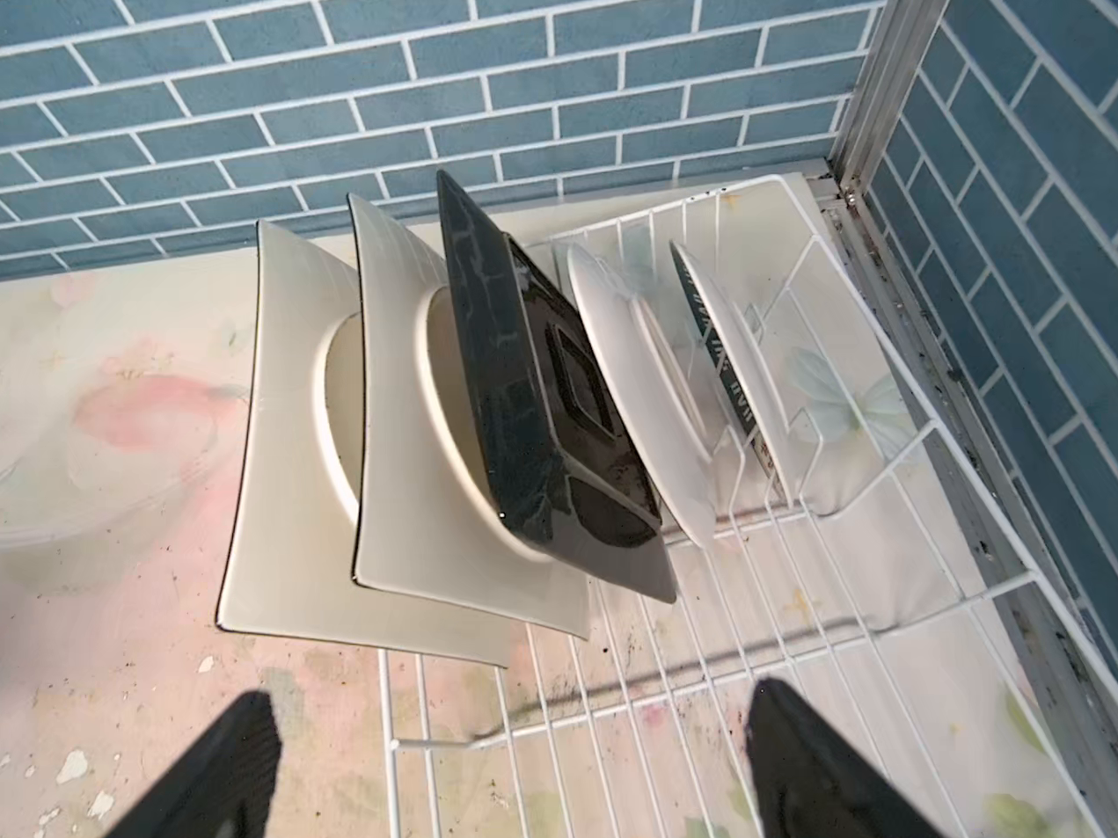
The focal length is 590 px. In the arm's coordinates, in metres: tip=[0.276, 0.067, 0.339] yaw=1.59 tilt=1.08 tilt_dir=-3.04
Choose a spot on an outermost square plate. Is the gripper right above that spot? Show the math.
Outermost square plate: pixel (287, 593)
Going straight down, the gripper lands at: (581, 789)
Gap right in the image ≈ -0.107 m
Gap up in the image ≈ 0.059 m
Image right, in the arm's axes = (cos(yaw), sin(yaw)) = (cos(1.59), sin(1.59)) = (-0.019, 1.000)
Image up, in the arm's axes = (-sin(yaw), cos(yaw)) = (-1.000, -0.019)
Move = gap right × image right + gap up × image up = -0.107 × (-0.019, 1.000) + 0.059 × (-1.000, -0.019) = (-0.057, -0.108) m
Target = tip + move = (0.276, 0.067) + (-0.057, -0.108) = (0.219, -0.041) m
Distance to move = √((-0.057)² + (-0.108)²) = 0.122 m
Lined up (within 0.02 m)? 0.122 ≥ 0.02, so no
